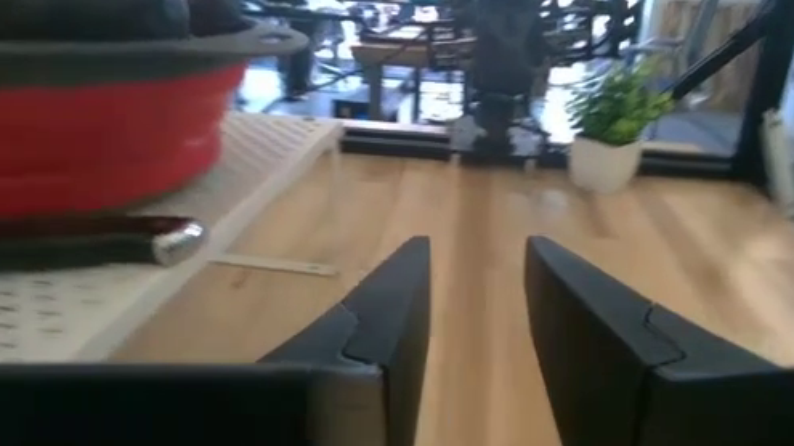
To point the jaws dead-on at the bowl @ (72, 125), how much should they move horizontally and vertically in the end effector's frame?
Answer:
Left 14.8 cm; up 0.4 cm.
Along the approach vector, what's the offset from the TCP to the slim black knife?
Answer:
7.7 cm.
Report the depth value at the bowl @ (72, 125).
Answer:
19.4 cm.
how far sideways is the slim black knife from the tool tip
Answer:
Left 15.6 cm.
